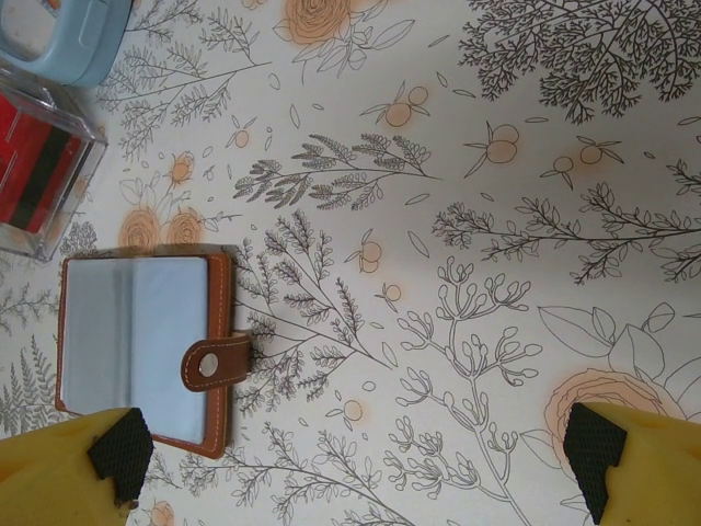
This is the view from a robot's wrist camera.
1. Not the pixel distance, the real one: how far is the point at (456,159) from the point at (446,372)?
8.4 centimeters
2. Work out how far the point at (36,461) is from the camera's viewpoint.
6.8 centimeters
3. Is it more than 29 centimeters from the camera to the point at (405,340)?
no
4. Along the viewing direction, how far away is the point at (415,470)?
17.2 centimeters
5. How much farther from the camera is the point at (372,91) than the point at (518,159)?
3.1 centimeters
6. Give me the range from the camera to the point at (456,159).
17.1 centimeters
